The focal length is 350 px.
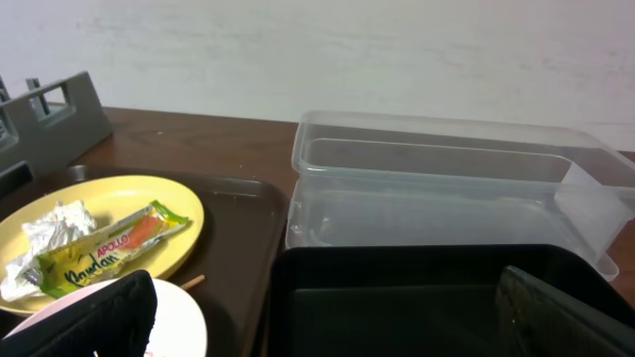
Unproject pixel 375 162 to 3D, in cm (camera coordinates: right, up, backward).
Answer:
(6.9, 1.9, -40.9)

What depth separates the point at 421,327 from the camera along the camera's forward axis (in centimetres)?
27.7

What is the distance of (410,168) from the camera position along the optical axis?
1.348ft

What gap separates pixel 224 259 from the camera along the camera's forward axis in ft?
1.072

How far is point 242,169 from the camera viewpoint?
0.467 m

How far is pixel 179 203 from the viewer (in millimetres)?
375

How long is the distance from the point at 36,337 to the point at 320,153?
0.353m

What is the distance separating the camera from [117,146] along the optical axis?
0.509m

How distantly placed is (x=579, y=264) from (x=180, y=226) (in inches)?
14.35

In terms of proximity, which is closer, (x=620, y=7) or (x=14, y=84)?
(x=620, y=7)

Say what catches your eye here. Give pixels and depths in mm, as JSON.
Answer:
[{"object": "black tray", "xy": [406, 292], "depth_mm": 307}, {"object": "white bowl", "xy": [184, 324], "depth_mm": 227}, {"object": "wrapper", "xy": [108, 247], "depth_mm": 304}, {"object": "rack", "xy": [46, 117], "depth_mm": 424}, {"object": "desk", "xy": [215, 138], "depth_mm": 548}, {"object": "brown tray", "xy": [247, 233], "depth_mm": 357}]

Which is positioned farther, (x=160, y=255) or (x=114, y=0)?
(x=114, y=0)

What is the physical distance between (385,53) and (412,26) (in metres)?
0.057

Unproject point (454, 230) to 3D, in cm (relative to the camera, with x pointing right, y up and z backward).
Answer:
(13.0, -5.0, -32.9)

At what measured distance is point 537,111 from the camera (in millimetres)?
575

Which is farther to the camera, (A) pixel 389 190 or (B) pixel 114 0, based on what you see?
(B) pixel 114 0

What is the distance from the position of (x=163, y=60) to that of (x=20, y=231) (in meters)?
0.363

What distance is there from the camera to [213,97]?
0.612 meters
